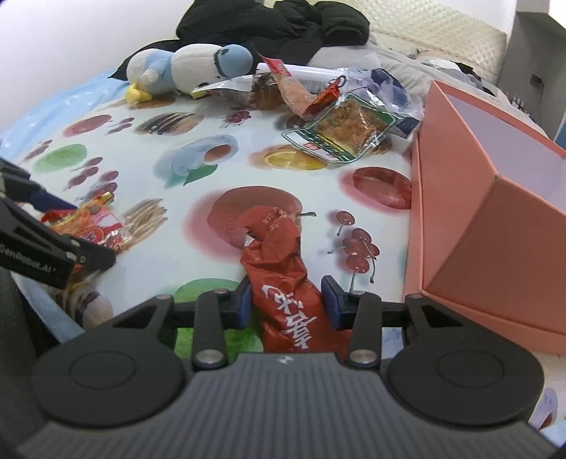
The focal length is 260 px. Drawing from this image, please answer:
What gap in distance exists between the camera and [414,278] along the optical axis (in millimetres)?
163

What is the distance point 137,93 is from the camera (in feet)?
1.300

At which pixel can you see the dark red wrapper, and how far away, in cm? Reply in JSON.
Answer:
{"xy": [283, 272], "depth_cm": 13.4}

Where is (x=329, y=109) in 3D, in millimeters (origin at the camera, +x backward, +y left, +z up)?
(-370, -65, 164)

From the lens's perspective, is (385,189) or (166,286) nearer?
(166,286)

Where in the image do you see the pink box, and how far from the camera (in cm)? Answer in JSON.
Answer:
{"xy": [495, 226], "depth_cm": 9.8}

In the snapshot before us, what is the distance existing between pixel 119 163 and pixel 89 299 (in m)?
0.190

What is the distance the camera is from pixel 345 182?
28.4 centimetres

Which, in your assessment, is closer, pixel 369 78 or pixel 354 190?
pixel 354 190

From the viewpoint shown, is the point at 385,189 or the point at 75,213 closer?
the point at 75,213

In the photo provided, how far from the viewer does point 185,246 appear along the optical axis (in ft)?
0.630

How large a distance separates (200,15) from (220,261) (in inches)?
28.62

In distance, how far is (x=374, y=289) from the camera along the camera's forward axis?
18.1cm

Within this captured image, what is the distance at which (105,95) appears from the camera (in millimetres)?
476

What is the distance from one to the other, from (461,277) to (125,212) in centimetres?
26.8

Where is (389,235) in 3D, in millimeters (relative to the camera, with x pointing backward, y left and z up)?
(-227, -94, -16)

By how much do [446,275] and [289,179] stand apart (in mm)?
186

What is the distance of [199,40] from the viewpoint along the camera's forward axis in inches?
22.04

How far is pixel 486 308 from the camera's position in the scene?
12.6 cm
